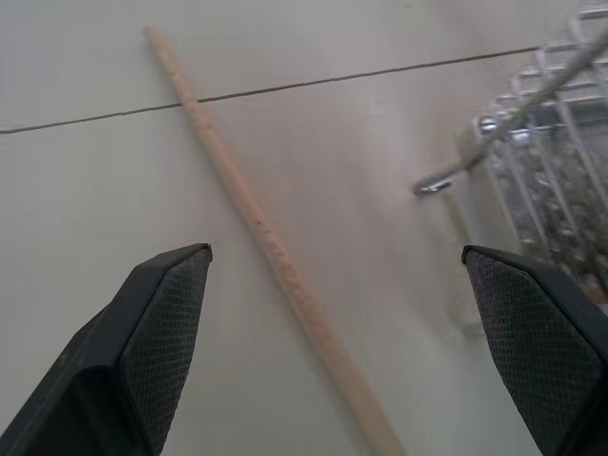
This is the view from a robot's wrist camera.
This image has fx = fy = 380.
[INFO] distance camera to the stick seen at x=266, y=238: 129 mm
[INFO] depth of the spot at pixel x=529, y=264: 77 mm
[INFO] farther item, the spot at pixel x=363, y=69 vs the spot at pixel x=537, y=220: the spot at pixel x=363, y=69
[INFO] the spot at pixel x=330, y=245 camera distance: 132 mm
[INFO] the spot at pixel x=373, y=293 camera depth: 129 mm
